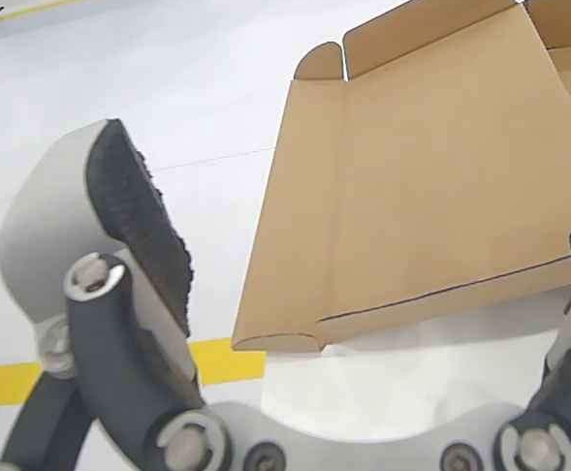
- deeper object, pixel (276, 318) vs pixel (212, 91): pixel (212, 91)
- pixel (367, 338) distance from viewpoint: 0.326 m
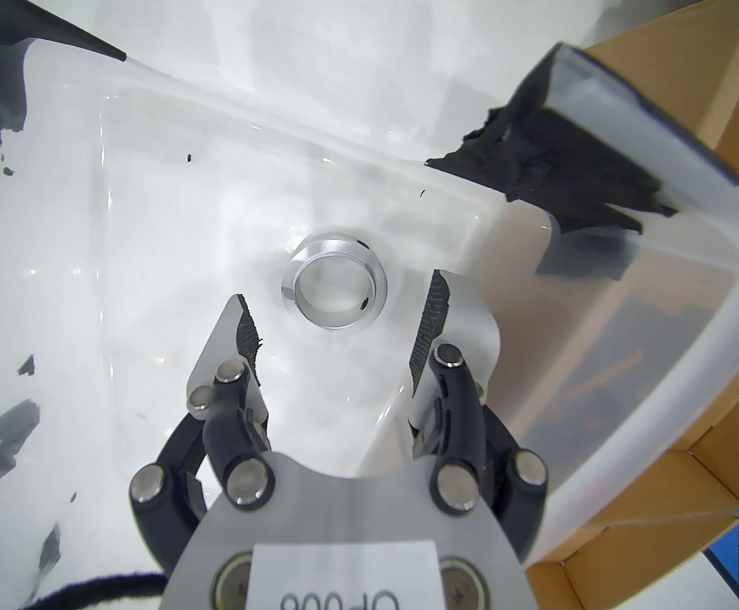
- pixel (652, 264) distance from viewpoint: 0.058 m
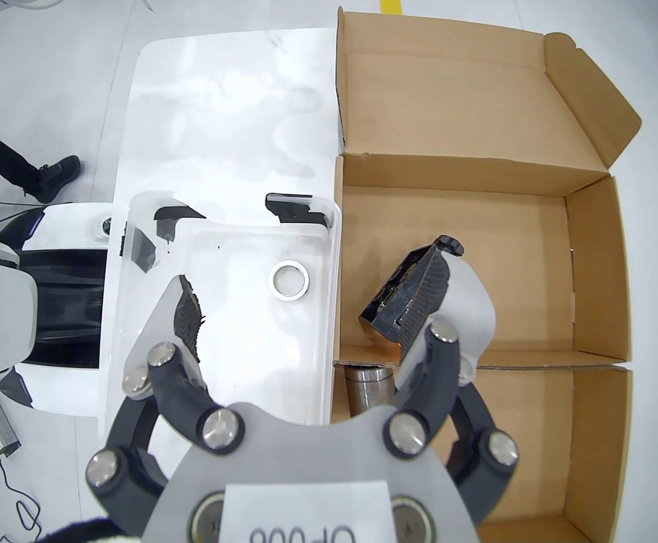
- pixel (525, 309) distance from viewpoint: 0.288 m
